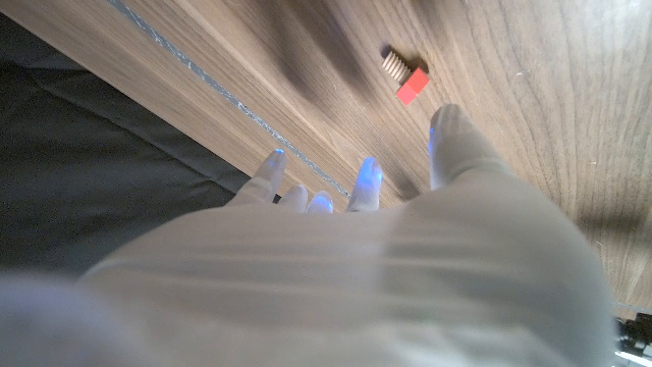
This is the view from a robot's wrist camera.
**What distance is the screw located at 405,75 from the camera at? Roughly is fine.**
165 mm

**I want to know how far the spot at pixel 505,99 is from the camera. Roughly is fine.**
165 mm

**Along the viewing direction, how far away is the spot at pixel 102,74? Roughly is fine.**
378 mm

**Need depth of the spot at pixel 73,277 from the camera. Roughly is fine.**
377 mm

**depth from camera for the spot at pixel 422,136
Roughly is fine.**
228 mm

**The spot at pixel 387,72 or the spot at pixel 94,206, which one's closer?**
the spot at pixel 387,72

**How far off is the spot at pixel 507,87 from whoever took this picture? Roughly is fine.**
157 mm

**Judging from the image, how far is the screw located at 405,75 from the spot at pixel 73,277? Roughly is fine.**
567 mm

